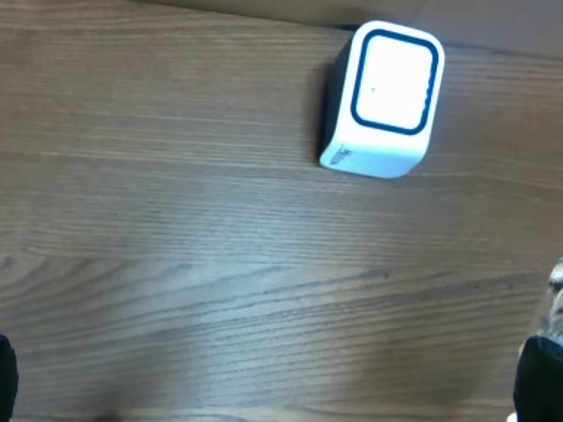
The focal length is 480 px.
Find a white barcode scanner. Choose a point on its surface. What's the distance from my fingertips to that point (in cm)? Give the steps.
Where the fingertips would meet: at (255, 363), depth ~ 9.5 cm
White barcode scanner: at (383, 85), depth ~ 41.6 cm
Ahead = object depth - fingertip depth = 41.6 - 9.5 = 32.1 cm
Right of the fingertips ~ 10.9 cm
Down from the fingertips ~ -12.9 cm
Total distance = sqrt(ahead**2 + right**2 + down**2) = sqrt(32.1**2 + 10.9**2 + (-12.9)**2) = 36.3 cm
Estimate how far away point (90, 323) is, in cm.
39.1
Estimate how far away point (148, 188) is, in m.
0.428
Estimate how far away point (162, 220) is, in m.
0.424
